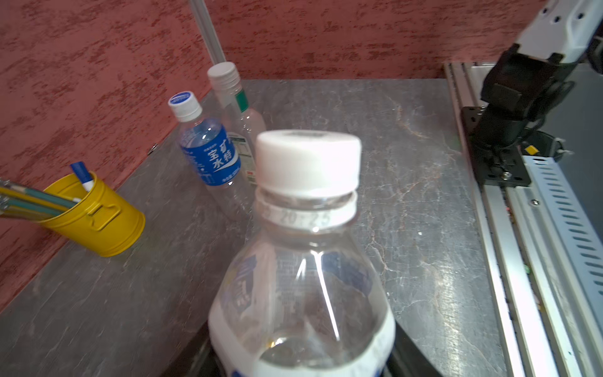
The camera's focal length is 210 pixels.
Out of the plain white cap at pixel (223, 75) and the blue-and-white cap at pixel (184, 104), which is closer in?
the blue-and-white cap
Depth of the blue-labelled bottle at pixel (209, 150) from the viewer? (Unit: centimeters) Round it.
roughly 27 centimeters
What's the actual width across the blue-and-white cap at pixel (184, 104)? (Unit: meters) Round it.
roughly 0.03 meters
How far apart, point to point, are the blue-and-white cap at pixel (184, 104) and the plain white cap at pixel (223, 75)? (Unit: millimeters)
roughly 71 millimeters
